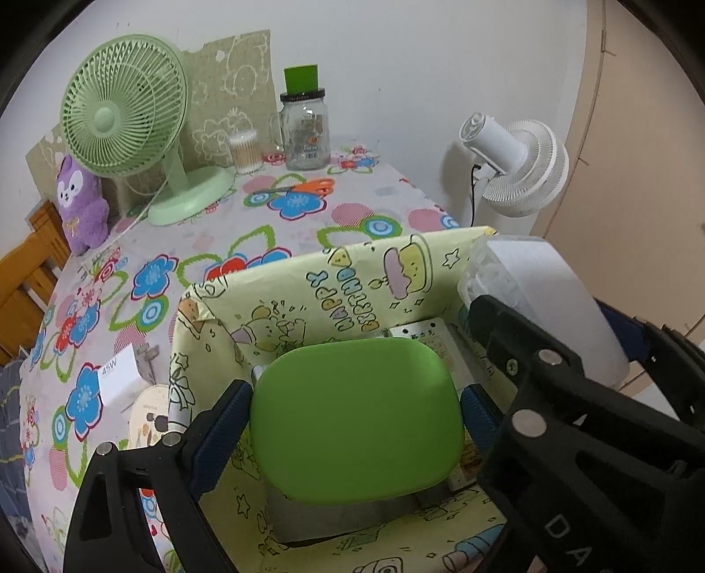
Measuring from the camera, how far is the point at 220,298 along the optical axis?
0.425ft

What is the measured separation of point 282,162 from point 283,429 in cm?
48.7

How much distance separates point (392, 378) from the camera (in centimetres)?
11.0

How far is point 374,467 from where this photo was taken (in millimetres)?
92

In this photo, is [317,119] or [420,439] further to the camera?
[317,119]

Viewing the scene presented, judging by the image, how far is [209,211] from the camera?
0.353 meters

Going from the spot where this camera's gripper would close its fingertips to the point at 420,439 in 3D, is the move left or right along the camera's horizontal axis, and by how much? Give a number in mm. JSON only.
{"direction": "right", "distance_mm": 26}

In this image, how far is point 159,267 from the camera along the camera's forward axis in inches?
11.16

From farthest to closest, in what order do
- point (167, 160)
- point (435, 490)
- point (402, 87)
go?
point (402, 87) → point (167, 160) → point (435, 490)

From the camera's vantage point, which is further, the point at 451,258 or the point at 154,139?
the point at 154,139

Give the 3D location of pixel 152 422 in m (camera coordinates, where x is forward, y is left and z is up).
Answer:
(0.161, 0.167, -0.094)

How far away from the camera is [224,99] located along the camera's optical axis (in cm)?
35.8

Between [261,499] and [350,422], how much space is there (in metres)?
0.084

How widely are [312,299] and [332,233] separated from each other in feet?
0.570

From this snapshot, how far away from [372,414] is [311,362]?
1.34 inches

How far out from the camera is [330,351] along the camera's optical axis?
116 millimetres

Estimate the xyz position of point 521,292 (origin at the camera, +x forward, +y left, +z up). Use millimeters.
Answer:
(85, -60, 6)

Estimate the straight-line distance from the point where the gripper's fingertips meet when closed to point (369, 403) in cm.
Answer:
2.7

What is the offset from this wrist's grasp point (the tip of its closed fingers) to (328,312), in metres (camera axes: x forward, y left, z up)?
(0.032, 0.016, 0.032)

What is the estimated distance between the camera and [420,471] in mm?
91

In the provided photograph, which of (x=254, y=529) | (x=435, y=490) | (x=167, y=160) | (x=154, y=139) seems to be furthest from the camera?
(x=167, y=160)

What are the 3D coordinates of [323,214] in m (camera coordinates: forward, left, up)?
(0.329, 0.041, 0.118)

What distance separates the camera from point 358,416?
102mm

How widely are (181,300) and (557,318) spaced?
0.170 metres

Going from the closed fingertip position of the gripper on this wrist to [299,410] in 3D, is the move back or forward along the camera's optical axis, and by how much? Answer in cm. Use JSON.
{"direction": "back", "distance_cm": 2.8}

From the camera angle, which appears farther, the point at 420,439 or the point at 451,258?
the point at 451,258

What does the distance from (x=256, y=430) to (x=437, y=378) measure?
79 millimetres
